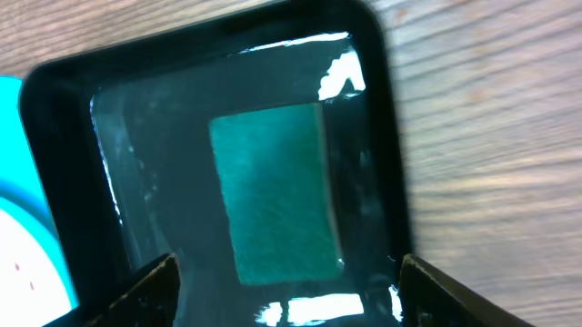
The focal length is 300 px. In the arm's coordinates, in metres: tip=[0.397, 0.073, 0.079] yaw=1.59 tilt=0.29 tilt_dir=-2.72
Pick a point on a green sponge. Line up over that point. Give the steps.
Green sponge: pixel (267, 141)
Going straight down, the gripper lands at: (301, 214)
Offset right in the image ≈ -0.017 m
Offset up in the image ≈ 0.036 m
Image right, in the arm's axes = (cos(yaw), sin(yaw)) = (cos(1.59), sin(1.59)) = (-0.019, 1.000)
Image up, in the arm's axes = (-sin(yaw), cos(yaw)) = (-1.000, -0.019)
Move = offset right * image right + offset up * image up = -0.017 * (-0.019, 1.000) + 0.036 * (-1.000, -0.019) = (-0.036, -0.018) m
Goal = tip + move = (0.397, 0.073) + (-0.036, -0.018) = (0.361, 0.055) m
Length of the move = sqrt((-0.036)^2 + (-0.018)^2) = 0.040 m
Lined up before moving (within 0.02 m)? 0.040 >= 0.02, so no
